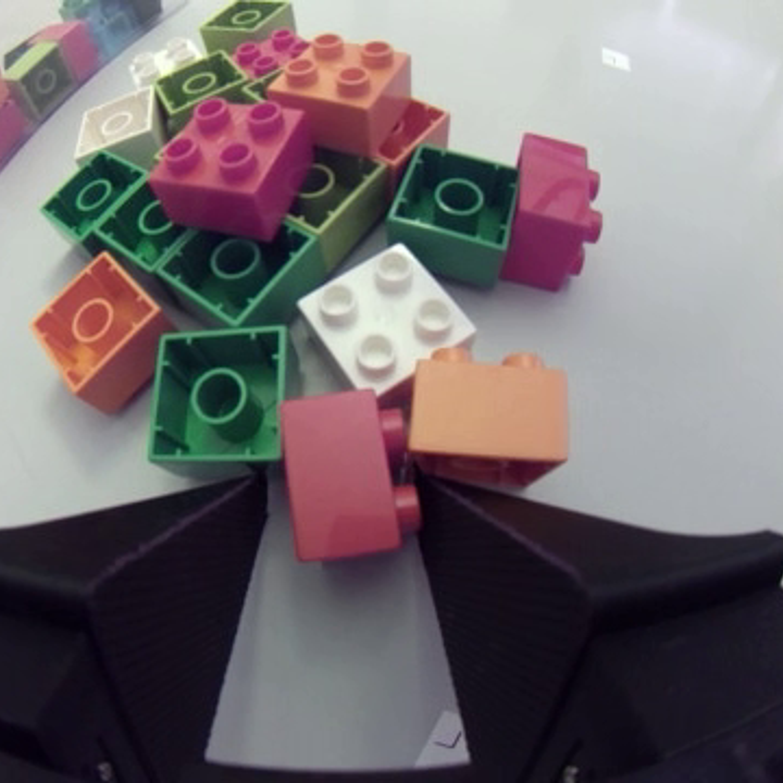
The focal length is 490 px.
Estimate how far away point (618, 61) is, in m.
0.185
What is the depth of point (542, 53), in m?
0.188
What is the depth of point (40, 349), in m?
0.146
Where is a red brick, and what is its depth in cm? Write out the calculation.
Pixel: (331, 444)
Opposite edges: (339, 395), (360, 552)
Apparent span = sqrt((360 - 339)^2 + (552 - 395)^2) = 158 px
Physical span ≈ 3.2 cm
Depth = focal length * physical span / apparent span = 490 * 3.2 / 158 = 9.9 cm
